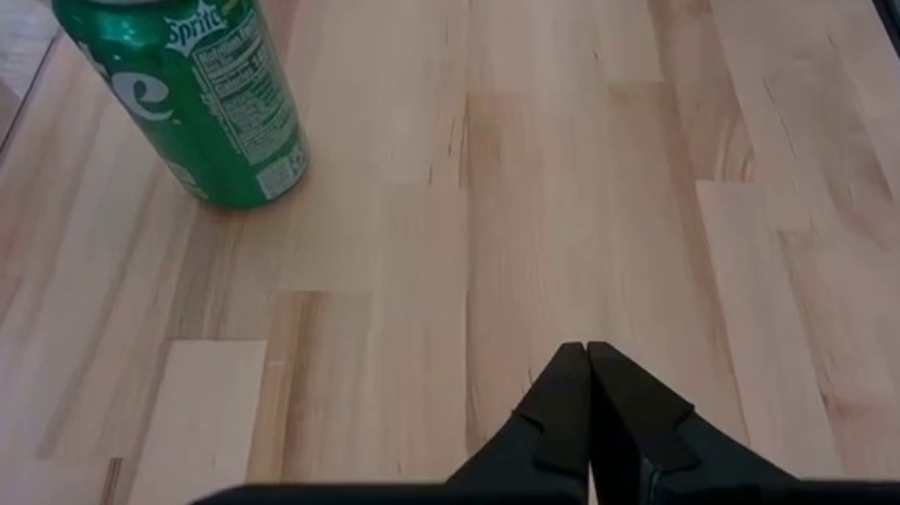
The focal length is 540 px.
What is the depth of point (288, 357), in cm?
24.7
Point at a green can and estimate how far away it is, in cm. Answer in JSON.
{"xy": [167, 30], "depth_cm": 18.5}
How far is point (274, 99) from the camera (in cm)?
23.7
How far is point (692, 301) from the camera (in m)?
0.292
